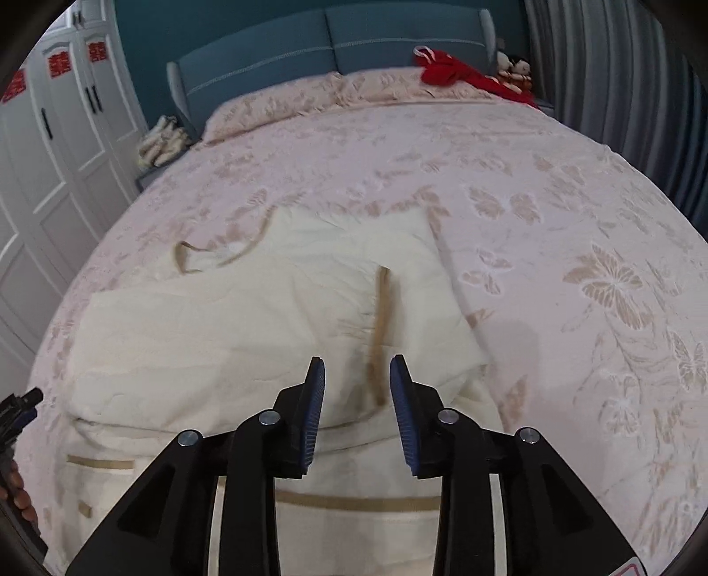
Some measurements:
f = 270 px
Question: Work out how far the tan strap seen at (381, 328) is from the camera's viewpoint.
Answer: That's 19.6 centimeters.

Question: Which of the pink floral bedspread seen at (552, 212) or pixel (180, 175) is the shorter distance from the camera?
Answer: The pink floral bedspread seen at (552, 212) is nearer the lens.

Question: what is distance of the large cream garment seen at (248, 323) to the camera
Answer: Depth: 21.3 centimeters.

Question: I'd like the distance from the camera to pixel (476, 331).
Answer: Approximately 22.5 centimeters.

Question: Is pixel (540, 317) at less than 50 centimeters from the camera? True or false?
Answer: True.

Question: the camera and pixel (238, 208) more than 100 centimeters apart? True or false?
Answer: False.

